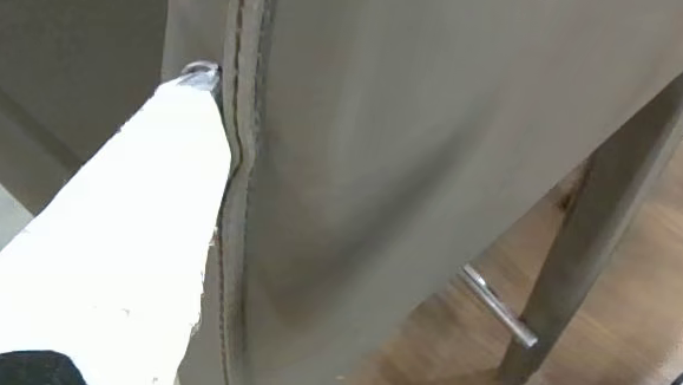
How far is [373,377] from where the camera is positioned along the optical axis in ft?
2.67

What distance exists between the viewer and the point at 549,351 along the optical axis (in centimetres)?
85.8

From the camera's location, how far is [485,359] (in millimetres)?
841

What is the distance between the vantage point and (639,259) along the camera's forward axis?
3.120ft

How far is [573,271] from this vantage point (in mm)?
651

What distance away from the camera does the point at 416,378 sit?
818 mm
